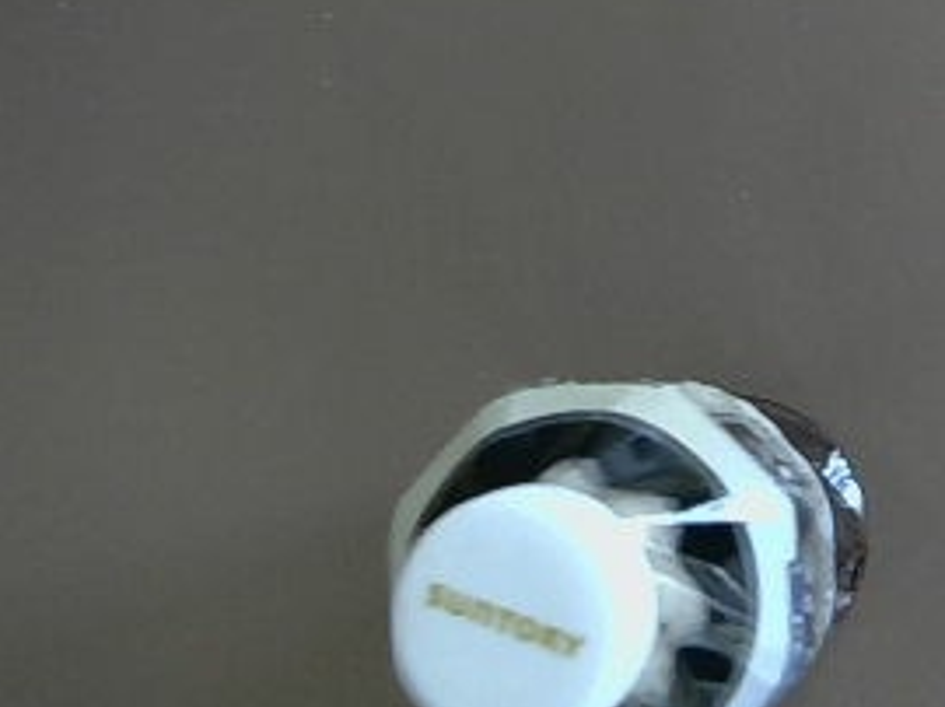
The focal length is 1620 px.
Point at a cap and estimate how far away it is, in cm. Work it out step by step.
Position in the image: (523, 607)
Edge pixels: (408, 556), (640, 672)
Span in pixels = √((640 - 408)² + (672 - 556)²) = 259 px
Actual span ≈ 3.2 cm
Distance from the camera = focal length · actual span / span in pixels = 1620 · 3.2 / 259 = 20.0 cm
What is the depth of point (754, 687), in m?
0.229
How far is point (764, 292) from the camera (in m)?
0.403
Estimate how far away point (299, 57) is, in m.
0.432
